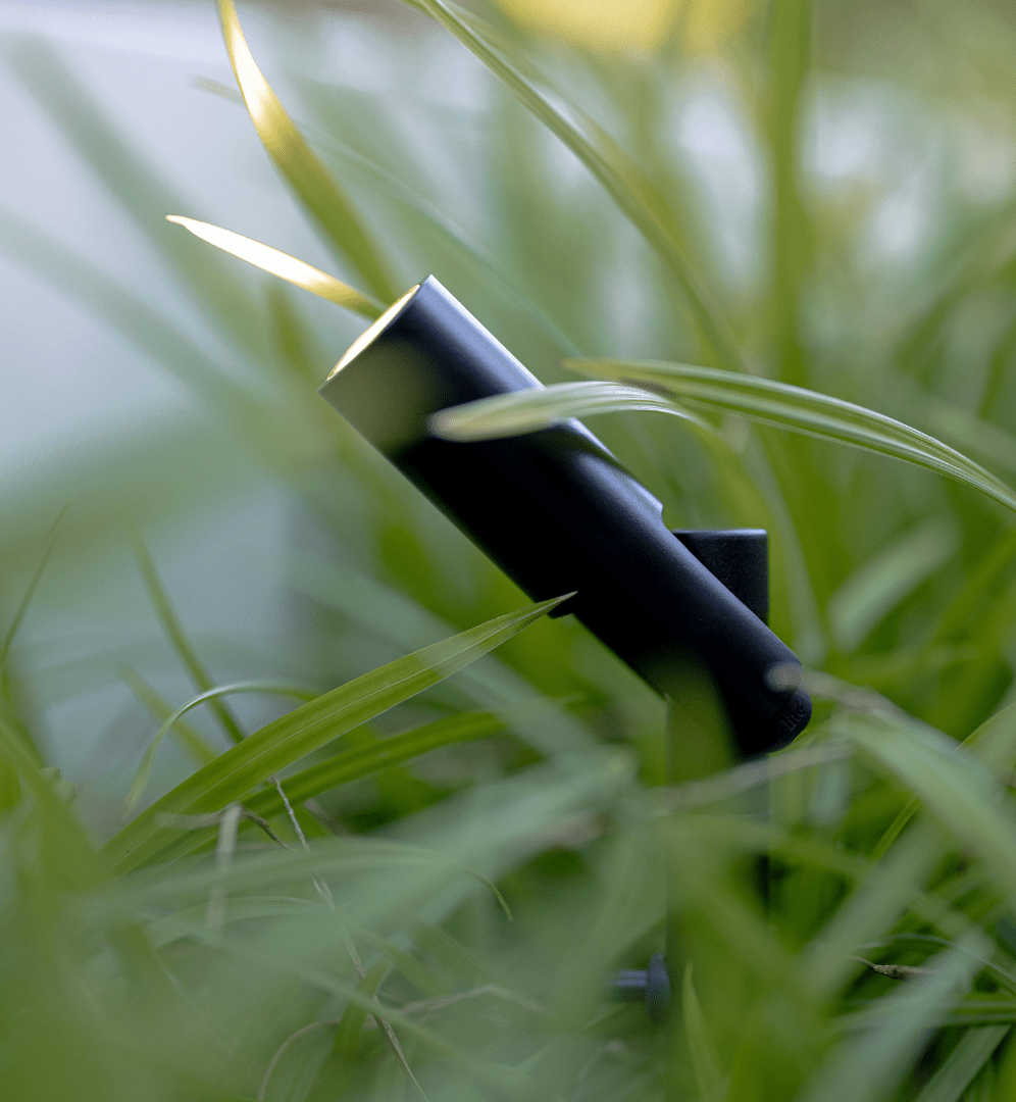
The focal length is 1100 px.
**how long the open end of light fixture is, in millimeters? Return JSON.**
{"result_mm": 34}

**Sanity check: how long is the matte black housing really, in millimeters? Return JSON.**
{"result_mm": 150}

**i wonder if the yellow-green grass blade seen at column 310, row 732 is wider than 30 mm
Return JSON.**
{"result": false}

